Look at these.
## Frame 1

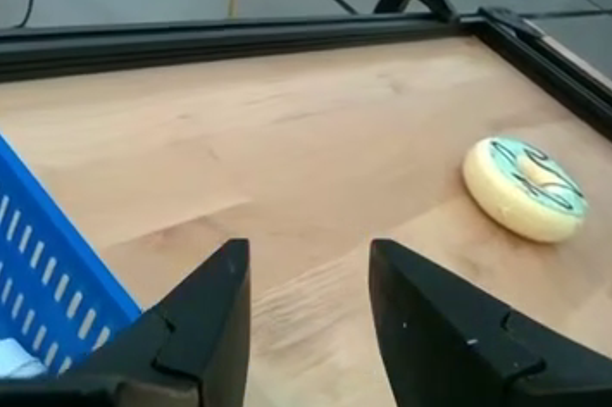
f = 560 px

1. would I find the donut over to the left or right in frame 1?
Right
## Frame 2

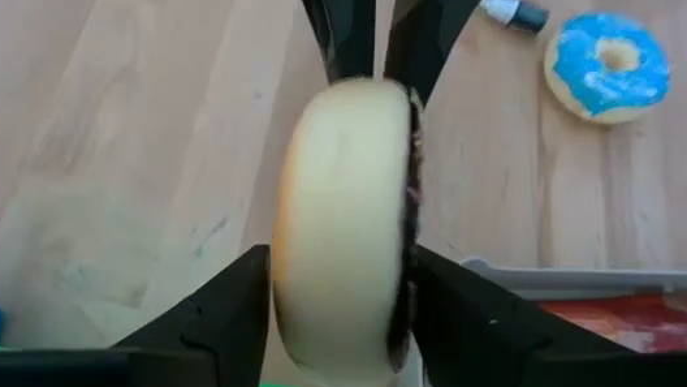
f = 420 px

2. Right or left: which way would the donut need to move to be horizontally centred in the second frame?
Left
